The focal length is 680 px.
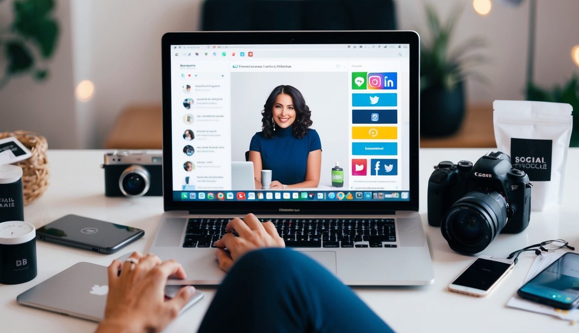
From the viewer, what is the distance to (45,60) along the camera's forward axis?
304cm

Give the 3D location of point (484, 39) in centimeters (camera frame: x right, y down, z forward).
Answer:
(93, -61, 329)

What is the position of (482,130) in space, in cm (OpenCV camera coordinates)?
(84, -16, 301)

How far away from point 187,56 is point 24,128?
223 cm

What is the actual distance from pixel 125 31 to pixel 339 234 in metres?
2.36

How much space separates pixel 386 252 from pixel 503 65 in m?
2.45

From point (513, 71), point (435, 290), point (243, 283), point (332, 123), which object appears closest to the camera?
point (243, 283)

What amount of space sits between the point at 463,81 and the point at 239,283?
2392mm

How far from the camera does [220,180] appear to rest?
4.09ft

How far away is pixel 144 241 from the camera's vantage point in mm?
1216

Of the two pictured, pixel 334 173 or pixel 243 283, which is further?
pixel 334 173

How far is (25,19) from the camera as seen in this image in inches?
115

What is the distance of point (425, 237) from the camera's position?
46.7 inches

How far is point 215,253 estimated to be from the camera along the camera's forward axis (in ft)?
3.62

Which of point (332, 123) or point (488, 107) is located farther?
point (488, 107)

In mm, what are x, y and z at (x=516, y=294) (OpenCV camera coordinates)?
(334, 188, 1018)

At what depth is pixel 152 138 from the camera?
2859 millimetres

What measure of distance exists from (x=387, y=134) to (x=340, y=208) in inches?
6.3

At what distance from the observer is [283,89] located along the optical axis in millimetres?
1227

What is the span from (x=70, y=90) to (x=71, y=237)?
6.75 feet

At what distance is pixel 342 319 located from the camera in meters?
0.87

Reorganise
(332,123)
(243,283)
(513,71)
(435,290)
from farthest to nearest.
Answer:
(513,71), (332,123), (435,290), (243,283)

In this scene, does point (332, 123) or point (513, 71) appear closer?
point (332, 123)
